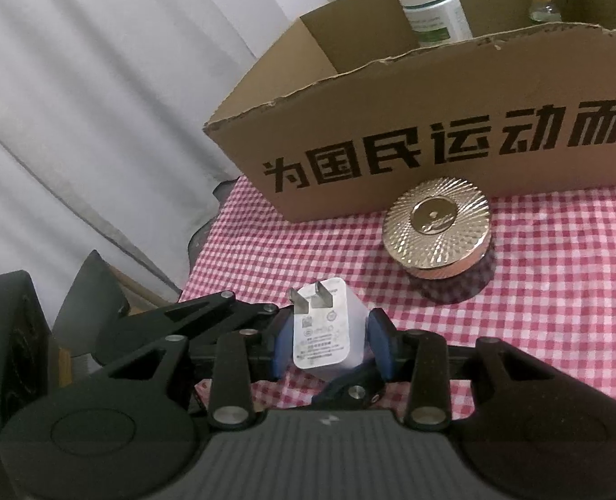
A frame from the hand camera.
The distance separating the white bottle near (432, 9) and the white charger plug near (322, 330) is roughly 10 in.
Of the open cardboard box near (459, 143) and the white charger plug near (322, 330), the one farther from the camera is the open cardboard box.
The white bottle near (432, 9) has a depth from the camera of 8 in.
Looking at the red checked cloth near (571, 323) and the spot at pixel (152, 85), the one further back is the spot at pixel (152, 85).
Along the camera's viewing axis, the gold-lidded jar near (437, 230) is 6 in out.
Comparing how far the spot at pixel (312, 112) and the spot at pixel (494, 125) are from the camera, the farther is the spot at pixel (312, 112).
